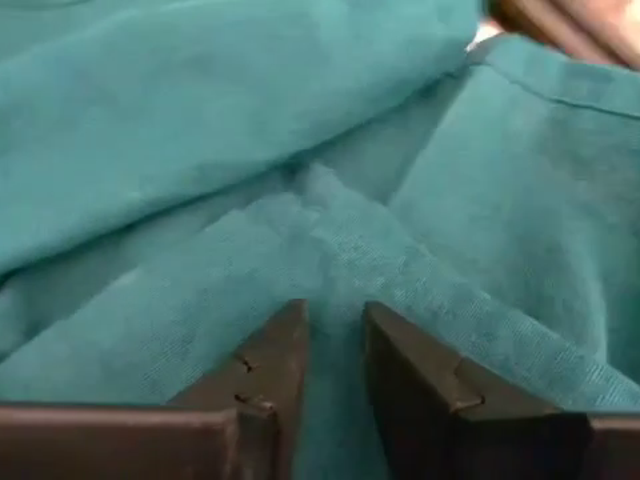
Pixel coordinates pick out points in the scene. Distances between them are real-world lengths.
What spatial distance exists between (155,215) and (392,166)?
2.70 inches

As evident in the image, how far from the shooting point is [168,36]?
120 millimetres

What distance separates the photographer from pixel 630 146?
5.00 inches

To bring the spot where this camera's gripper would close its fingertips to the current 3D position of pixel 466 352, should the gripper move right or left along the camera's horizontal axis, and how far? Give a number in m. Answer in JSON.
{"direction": "right", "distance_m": 0.029}

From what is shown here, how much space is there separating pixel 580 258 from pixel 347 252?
0.061m

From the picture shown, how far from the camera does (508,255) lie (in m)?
0.115

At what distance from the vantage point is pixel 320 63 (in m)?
0.124

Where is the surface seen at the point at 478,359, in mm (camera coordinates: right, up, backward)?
(34, -26, -96)

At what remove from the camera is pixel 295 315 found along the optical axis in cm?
9.3

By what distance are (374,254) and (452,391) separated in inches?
1.87

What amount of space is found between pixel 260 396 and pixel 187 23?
108 mm

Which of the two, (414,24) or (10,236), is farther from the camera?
(414,24)

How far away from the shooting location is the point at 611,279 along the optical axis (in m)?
0.114

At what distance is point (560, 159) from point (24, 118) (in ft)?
0.498

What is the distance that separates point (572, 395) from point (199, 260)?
3.47 inches

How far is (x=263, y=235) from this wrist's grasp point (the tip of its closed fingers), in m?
0.028

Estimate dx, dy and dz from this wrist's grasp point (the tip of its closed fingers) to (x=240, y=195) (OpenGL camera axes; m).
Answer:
(-0.025, 0.033, -0.009)

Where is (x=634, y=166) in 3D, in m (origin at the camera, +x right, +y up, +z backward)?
(0.087, 0.020, -0.125)

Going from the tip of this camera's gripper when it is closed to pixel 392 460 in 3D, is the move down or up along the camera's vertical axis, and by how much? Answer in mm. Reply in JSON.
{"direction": "down", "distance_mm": 22}

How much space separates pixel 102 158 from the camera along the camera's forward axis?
4.45 inches

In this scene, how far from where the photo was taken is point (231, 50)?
122 millimetres

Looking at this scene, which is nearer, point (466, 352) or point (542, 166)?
point (466, 352)

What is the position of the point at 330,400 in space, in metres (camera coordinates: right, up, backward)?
(0.002, -0.036, -0.096)

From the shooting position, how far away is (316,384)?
97mm

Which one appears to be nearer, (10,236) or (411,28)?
(10,236)
